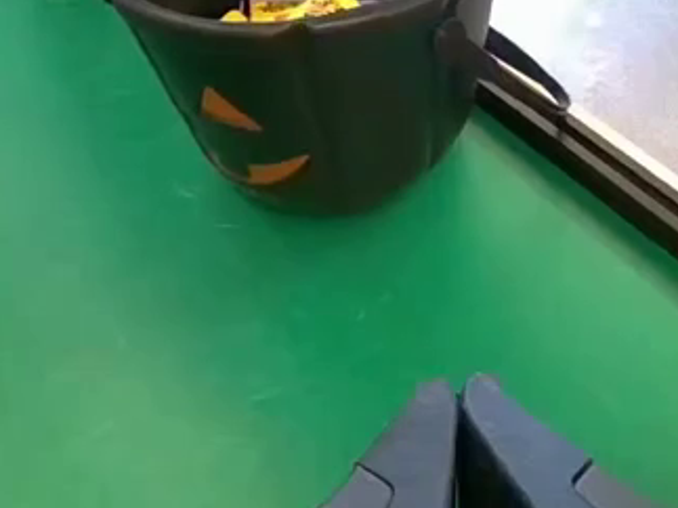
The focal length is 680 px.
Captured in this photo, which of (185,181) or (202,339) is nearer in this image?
(202,339)

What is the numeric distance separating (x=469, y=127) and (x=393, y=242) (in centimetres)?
8.9

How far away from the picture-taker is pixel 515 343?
311 mm

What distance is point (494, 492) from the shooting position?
75 mm

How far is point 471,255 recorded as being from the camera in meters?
0.341

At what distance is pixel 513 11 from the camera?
175.6cm

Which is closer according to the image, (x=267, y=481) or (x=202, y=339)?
(x=267, y=481)

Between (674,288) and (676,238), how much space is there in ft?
0.080

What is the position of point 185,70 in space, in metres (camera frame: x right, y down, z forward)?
(-0.059, -0.071, 0.276)

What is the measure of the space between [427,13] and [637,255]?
0.541 feet

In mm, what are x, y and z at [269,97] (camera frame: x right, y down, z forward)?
(-26, -60, 271)

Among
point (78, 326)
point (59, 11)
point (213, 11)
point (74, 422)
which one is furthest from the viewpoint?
point (59, 11)

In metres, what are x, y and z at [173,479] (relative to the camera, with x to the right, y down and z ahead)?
(-0.071, 0.098, 0.296)

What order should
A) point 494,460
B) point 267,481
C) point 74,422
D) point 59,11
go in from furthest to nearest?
point 59,11
point 74,422
point 267,481
point 494,460

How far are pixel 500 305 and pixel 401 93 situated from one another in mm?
111

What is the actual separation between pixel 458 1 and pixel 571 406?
17.5 centimetres

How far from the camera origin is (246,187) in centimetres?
34.7

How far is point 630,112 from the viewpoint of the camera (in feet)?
4.985

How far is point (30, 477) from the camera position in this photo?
12.01 inches

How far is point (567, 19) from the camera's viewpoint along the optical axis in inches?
67.57

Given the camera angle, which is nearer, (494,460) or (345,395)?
(494,460)

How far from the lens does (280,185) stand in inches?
13.00

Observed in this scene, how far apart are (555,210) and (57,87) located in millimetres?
316
